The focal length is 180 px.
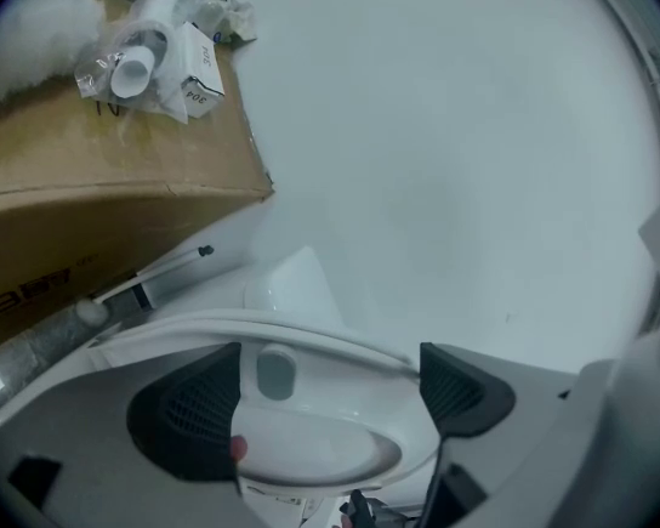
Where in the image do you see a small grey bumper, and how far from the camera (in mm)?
[277,372], 86 mm

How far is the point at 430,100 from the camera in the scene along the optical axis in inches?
8.31

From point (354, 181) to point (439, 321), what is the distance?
30.6cm

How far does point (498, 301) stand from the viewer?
11.60 inches

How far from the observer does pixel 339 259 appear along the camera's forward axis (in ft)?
1.020

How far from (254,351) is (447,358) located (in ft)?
0.297

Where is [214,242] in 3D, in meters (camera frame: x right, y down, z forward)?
(-0.235, -0.043, 0.335)

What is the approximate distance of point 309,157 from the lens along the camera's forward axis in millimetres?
267

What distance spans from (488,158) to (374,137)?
0.665 feet

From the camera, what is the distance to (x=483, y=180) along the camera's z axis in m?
0.237

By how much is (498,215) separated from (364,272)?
0.266 metres

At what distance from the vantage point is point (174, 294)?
1.318 feet

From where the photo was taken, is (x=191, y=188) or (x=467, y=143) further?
(x=467, y=143)

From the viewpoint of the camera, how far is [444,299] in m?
0.307

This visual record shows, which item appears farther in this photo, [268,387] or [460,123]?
[460,123]

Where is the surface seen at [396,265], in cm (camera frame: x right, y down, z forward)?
(11.3, 0.2, 30.1)

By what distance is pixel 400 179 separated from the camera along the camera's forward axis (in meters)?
0.259

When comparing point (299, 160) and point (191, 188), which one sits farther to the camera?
point (299, 160)
